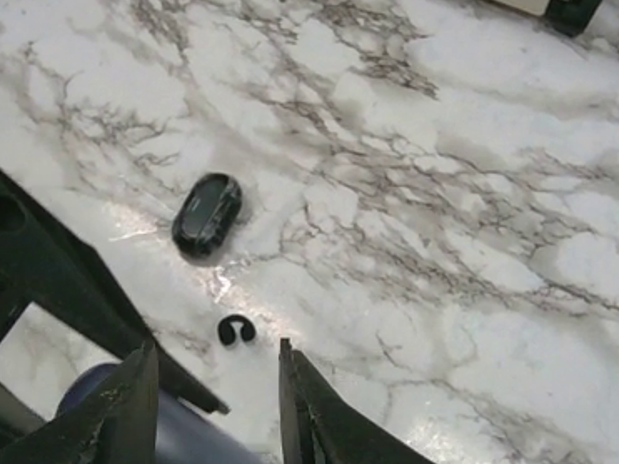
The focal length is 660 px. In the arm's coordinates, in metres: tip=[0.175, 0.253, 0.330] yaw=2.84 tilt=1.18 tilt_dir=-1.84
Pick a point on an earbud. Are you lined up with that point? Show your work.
Earbud: at (226, 331)
Spot straight below the gripper: (273, 446)
Error right in the picture ≈ -0.031 m
Error up in the picture ≈ 0.079 m
Picture right, in the arm's axes = (cos(yaw), sin(yaw)) = (cos(2.84), sin(2.84)) = (-0.955, 0.297)
Picture up, in the arm's axes = (-sin(yaw), cos(yaw)) = (-0.297, -0.955)
Move = error right * picture right + error up * picture up = -0.031 * (-0.955, 0.297) + 0.079 * (-0.297, -0.955) = (0.006, -0.085) m
Target = tip + move = (0.175, 0.253) + (0.006, -0.085) = (0.181, 0.168) m
Length of the move = sqrt(0.006^2 + (-0.085)^2) = 0.085 m
Lined up (within 0.02 m)? 0.085 >= 0.02, so no
